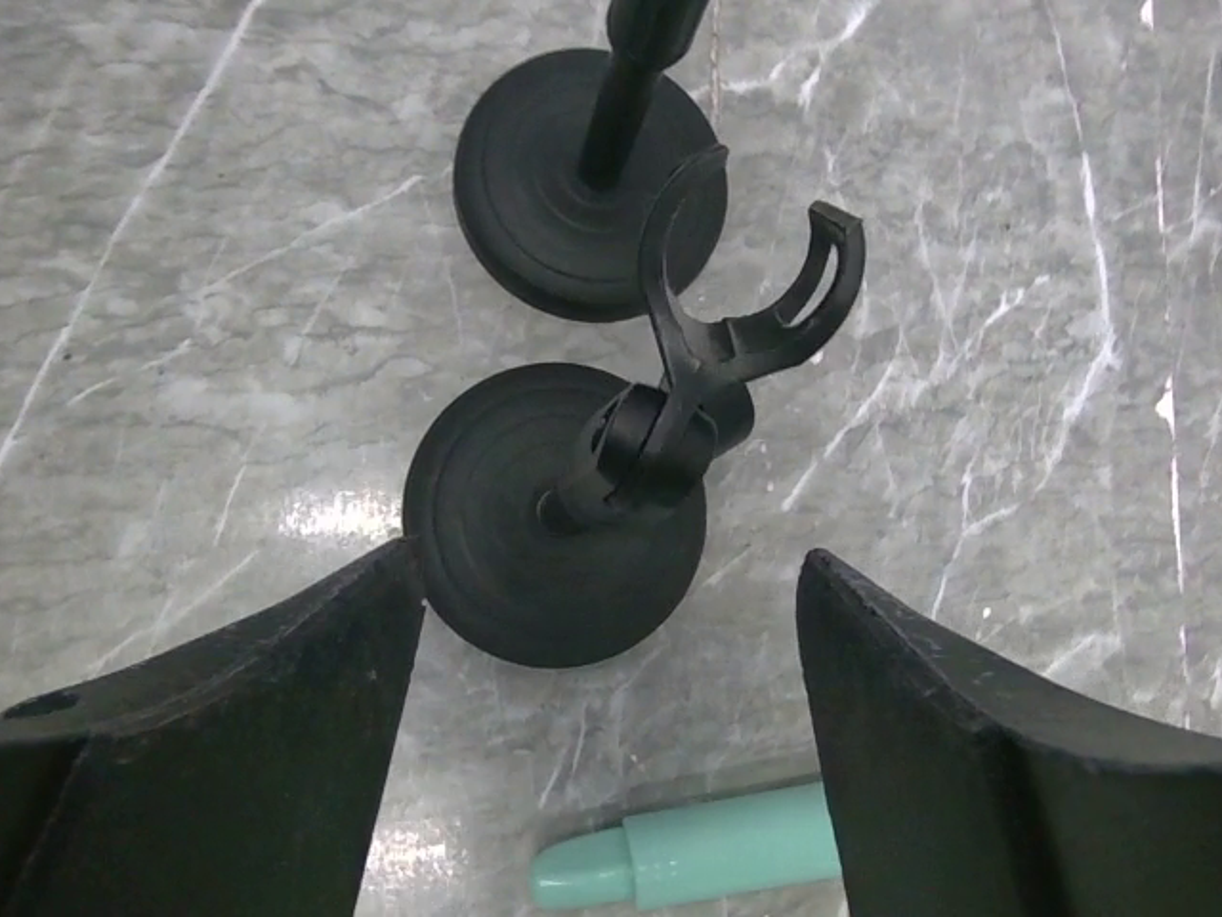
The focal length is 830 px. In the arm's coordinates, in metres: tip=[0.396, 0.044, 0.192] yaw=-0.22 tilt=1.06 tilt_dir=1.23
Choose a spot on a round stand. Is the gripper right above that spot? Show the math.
Round stand: at (552, 600)
Going straight down, the gripper lands at: (541, 578)
Offset right in the picture ≈ 0.005 m
Offset up in the picture ≈ -0.008 m
Picture right, in the arm's axes = (cos(yaw), sin(yaw)) = (cos(-0.22), sin(-0.22)) = (0.976, -0.218)
Picture up, in the arm's axes = (-sin(yaw), cos(yaw)) = (0.218, 0.976)
Move = offset right × picture right + offset up × picture up = 0.005 × (0.976, -0.218) + (-0.008) × (0.218, 0.976) = (0.003, -0.009) m
Target = tip + move = (0.396, 0.044) + (0.003, -0.009) = (0.399, 0.035) m
Distance to move = √(0.003² + (-0.009)²) = 0.009 m
Lined up (within 0.02 m)? 0.009 < 0.02, so yes
